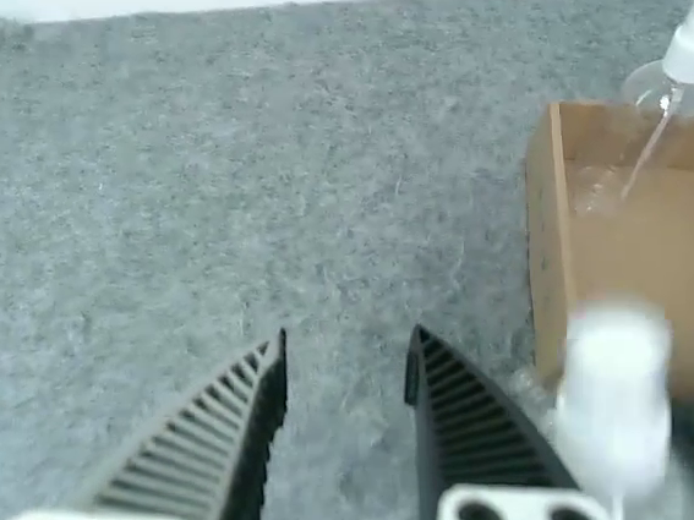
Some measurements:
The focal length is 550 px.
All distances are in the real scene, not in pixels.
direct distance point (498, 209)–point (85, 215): 25.0 cm.
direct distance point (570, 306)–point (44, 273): 28.3 cm.
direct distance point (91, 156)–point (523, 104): 28.6 cm.
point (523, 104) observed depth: 37.3 cm.
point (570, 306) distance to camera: 24.7 cm.
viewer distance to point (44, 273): 31.9 cm.
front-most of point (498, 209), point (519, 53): Point (498, 209).
